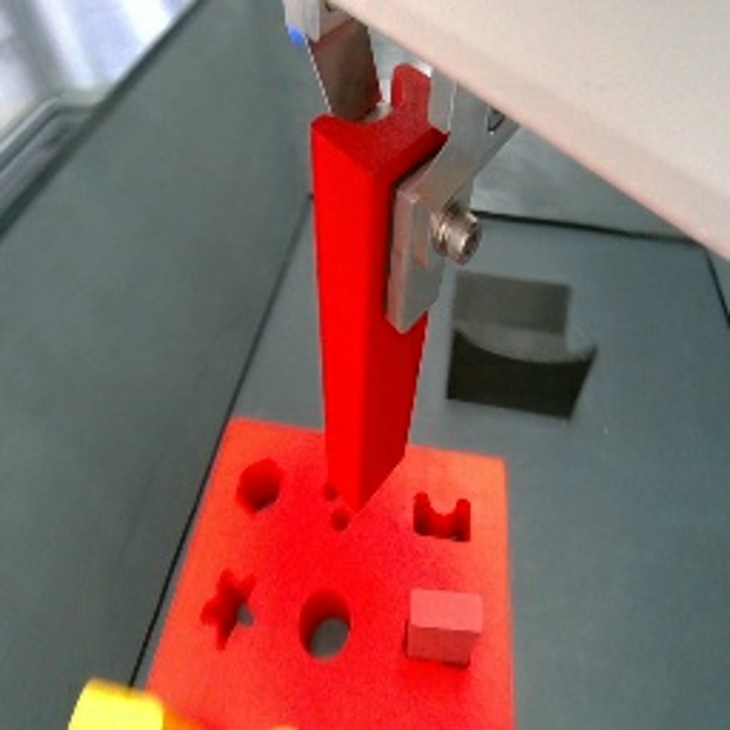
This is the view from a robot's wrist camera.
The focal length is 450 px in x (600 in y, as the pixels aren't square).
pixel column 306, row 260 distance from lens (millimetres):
557
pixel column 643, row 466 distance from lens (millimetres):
398
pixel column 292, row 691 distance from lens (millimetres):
280
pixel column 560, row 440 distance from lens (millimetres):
416
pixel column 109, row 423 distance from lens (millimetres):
359
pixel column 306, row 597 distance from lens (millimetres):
309
